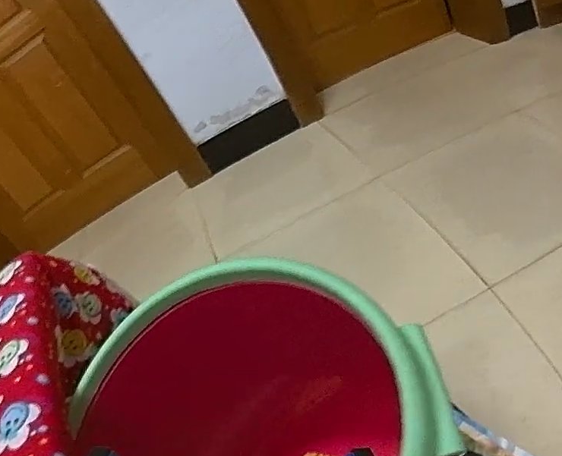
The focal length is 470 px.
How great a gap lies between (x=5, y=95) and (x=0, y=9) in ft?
1.083

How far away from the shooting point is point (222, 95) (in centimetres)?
151.3

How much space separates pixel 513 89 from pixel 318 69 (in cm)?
74.4

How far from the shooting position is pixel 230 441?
1.184 ft

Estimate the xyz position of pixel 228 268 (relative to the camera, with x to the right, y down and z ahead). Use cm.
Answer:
(-3.3, 2.5, 29.0)

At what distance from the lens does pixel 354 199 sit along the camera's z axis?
4.000ft

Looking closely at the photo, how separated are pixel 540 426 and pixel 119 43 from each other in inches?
56.40

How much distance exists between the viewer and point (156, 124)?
4.882 ft

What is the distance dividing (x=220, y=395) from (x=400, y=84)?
1527 millimetres

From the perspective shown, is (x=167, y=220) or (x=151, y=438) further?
(x=167, y=220)

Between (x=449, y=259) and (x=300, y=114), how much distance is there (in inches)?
33.90

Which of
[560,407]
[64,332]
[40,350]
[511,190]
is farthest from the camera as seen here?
[511,190]

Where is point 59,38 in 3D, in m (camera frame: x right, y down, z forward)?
(-0.727, -0.700, 1.412)

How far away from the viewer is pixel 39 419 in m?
0.224

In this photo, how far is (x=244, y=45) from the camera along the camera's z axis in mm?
1448

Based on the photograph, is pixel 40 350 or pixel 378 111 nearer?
pixel 40 350

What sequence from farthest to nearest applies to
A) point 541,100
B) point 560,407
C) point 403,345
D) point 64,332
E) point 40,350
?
point 541,100 → point 560,407 → point 64,332 → point 40,350 → point 403,345

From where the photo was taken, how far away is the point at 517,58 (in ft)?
4.939

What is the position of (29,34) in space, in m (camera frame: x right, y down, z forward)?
(-0.829, -0.725, 1.373)

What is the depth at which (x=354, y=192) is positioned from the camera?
48.96 inches

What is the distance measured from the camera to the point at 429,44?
1827mm

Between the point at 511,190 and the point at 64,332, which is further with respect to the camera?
the point at 511,190

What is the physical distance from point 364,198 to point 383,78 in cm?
73.6
